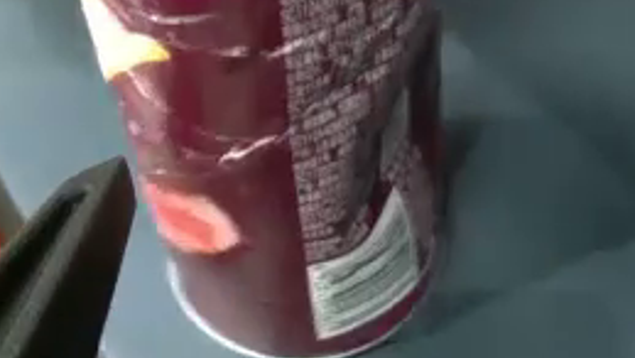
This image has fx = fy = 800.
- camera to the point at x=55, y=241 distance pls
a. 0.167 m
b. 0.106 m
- b. 0.106 m
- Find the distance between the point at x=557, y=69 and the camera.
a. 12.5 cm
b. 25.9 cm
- b. 25.9 cm
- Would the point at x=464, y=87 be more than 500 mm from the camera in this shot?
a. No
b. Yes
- a. No
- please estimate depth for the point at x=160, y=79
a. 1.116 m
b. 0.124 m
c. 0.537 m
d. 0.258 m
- b. 0.124 m
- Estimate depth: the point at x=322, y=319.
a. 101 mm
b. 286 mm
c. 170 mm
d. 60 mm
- c. 170 mm
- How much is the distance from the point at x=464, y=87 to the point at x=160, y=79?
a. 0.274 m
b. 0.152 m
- b. 0.152 m
